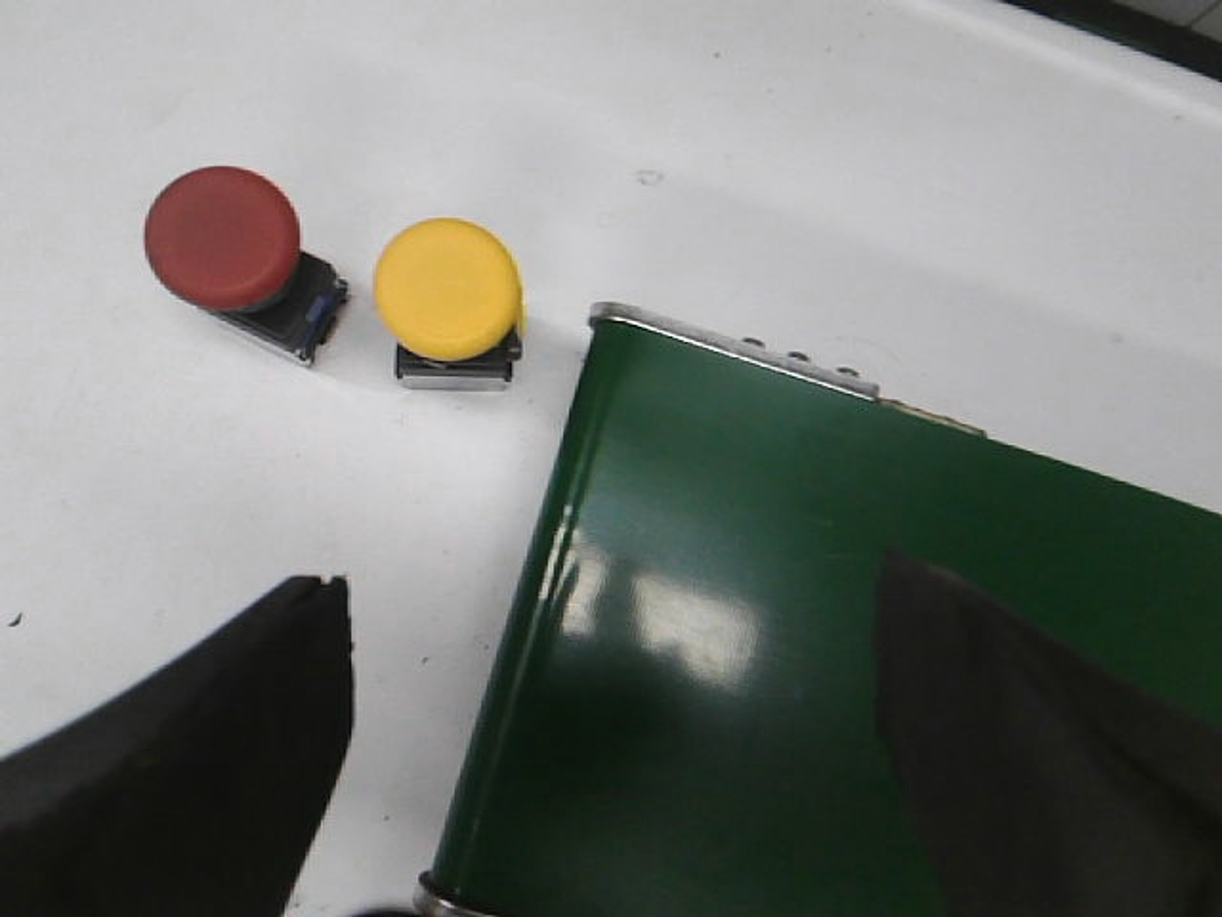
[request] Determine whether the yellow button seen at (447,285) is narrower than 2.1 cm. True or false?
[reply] False
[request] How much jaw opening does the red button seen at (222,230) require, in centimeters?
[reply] 3.7 cm
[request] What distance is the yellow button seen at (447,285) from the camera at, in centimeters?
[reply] 24.6 cm
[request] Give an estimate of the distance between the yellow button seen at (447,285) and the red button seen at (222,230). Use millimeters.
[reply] 59 mm
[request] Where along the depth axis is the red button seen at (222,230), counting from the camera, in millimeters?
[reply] 242 mm
